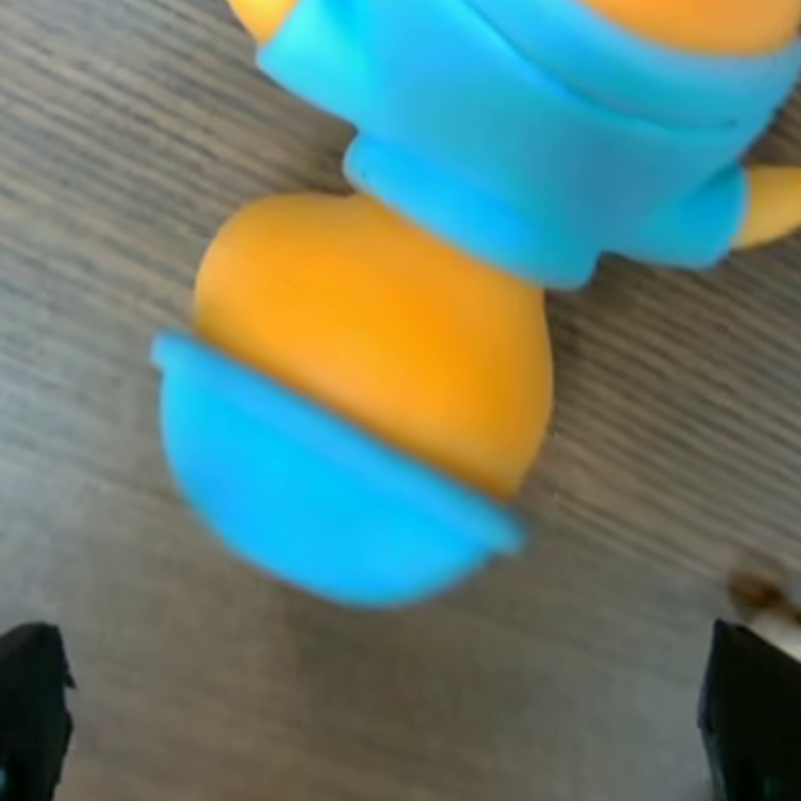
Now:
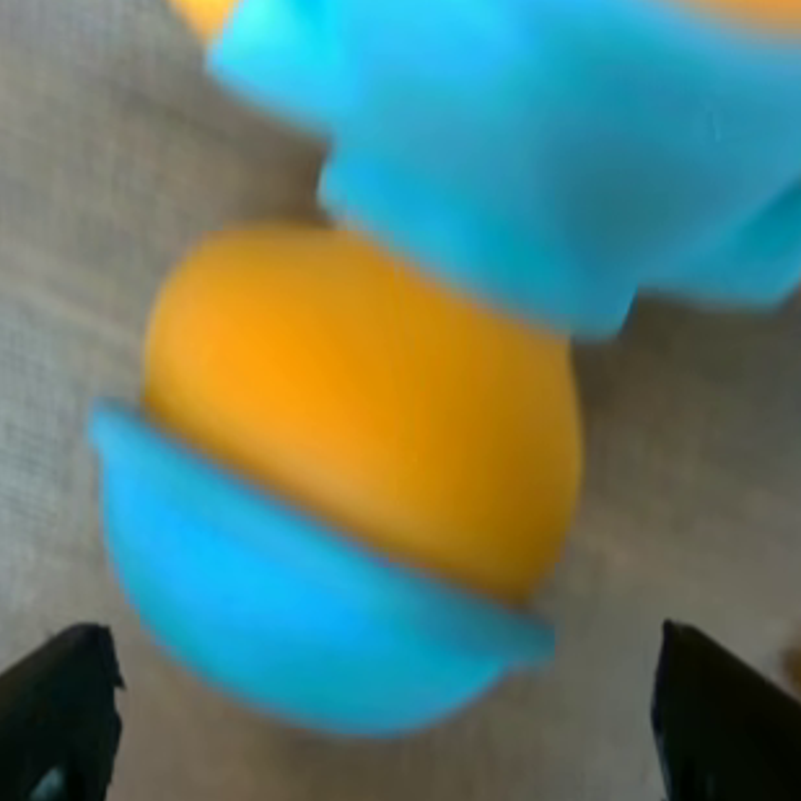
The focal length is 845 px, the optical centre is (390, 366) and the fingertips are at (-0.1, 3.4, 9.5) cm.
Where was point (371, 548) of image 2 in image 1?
[386, 445]
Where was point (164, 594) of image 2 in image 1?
[214, 486]
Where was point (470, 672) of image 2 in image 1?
[460, 551]
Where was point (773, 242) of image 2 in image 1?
[707, 214]
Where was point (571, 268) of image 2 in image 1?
[546, 231]
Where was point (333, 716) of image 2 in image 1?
[342, 587]
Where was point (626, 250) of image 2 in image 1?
[589, 218]
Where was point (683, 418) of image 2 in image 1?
[639, 362]
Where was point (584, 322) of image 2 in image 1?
[556, 275]
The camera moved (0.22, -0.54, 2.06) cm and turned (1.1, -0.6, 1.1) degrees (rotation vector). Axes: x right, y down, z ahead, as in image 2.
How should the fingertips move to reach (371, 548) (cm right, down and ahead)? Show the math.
Same point in image 1: (386, 445)
Lens distortion: small
Corrected for the turn = (386, 445) rotated by (-1.1, 0.6, -1.1) degrees = (397, 461)
Shift in y = 461 − 548 = -87 px
Pixels from centre = 461 − 366 = 95 px
Depth = (focal length × move down − pixels from centre × move ahead) ÷ shift = (845 × (-0.54) − 95 × 2.06) ÷ (-87) = (-456.3 − 195.7) ÷ (-87) = -652 ÷ (-87) = 7.5 cm
Right of the camera = (x − centre x) × depth ÷ focal length = (371 − 390) × 7.5 ÷ 845 = -0.2 cm
Down from the camera = (y − centre y) × depth ÷ focal length = (548 − 366) × 7.5 ÷ 845 = 1.6 cm
Offset = (right, down, depth) − fingertips = (-0.2, 1.6, 7.5) − (-0.1, 3.4, 9.5) = (-0.1, -1.8, -2.0) cm
Between the fingers? no
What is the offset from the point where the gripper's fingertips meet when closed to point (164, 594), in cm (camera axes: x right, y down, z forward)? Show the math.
Same point in image 1: (214, 486)
Lens distortion: small
Corrected for the turn = (214, 486) rotated by (-1.1, 0.6, -1.1) degrees = (225, 506)
Shift in y = 506 − 594 = -88 px
Pixels from centre = 506 − 366 = 140 px
Depth = (focal length × move down − pixels from centre × move ahead) ÷ shift = (845 × (-0.54) − 140 × 2.06) ÷ (-88) = (-456.3 − 288.4) ÷ (-88) = -744.7 ÷ (-88) = 8.5 cm
Right of the camera = (x − centre x) × depth ÷ focal length = (164 − 390) × 8.5 ÷ 845 = -2.3 cm
Down from the camera = (y − centre y) × depth ÷ focal length = (594 − 366) × 8.5 ÷ 845 = 2.3 cm
Offset = (right, down, depth) − fingertips = (-2.3, 2.3, 8.5) − (-0.1, 3.4, 9.5) = (-2.2, -1.1, -1.0) cm
Between the fingers? maybe
